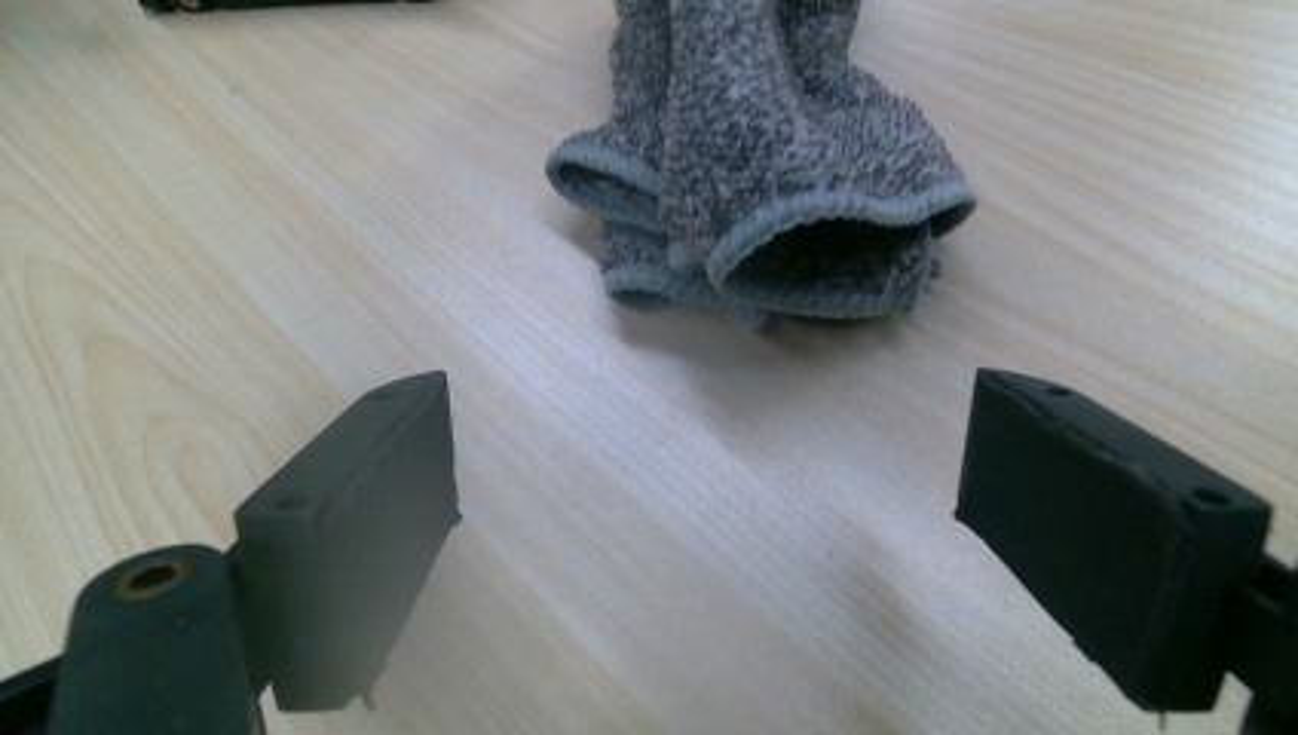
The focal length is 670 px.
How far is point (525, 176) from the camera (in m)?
0.191
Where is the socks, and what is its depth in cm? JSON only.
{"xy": [766, 139], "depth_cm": 11.0}
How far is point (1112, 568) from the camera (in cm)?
6.9
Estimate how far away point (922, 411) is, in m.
0.145
